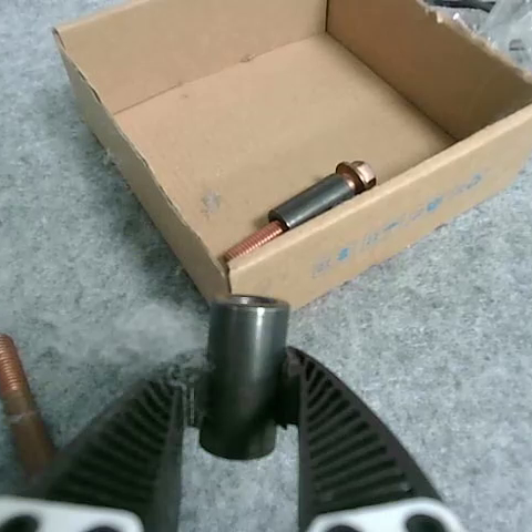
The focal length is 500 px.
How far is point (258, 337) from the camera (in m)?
0.120
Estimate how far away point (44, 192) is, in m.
0.233
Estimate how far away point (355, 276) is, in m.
0.205
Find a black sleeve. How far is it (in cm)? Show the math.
Pixel: (243, 371)
Endpoints: (208, 373), (280, 382)
Apparent size = √((280 − 208)² + (382 − 373)²) = 73 px
Real size ≈ 1.8 cm
Depth = focal length × real size ÷ apparent size = 500 × 1.8 ÷ 73 = 12.3 cm
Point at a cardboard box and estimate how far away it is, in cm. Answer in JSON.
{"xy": [173, 212], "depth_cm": 17.2}
